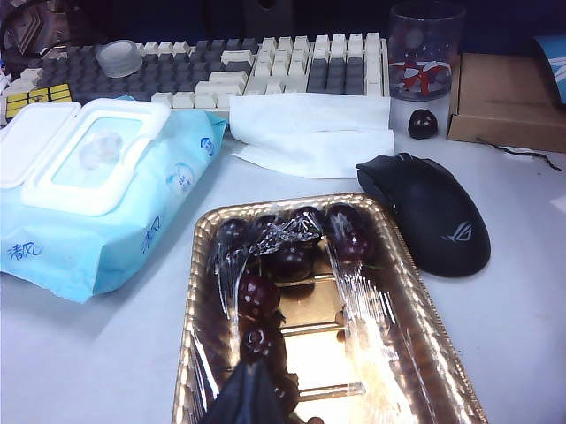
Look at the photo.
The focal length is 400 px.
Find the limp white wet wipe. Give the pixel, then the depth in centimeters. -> (310, 132), 38.3 cm
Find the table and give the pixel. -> (106, 354)
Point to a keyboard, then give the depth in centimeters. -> (266, 62), 45.2 cm
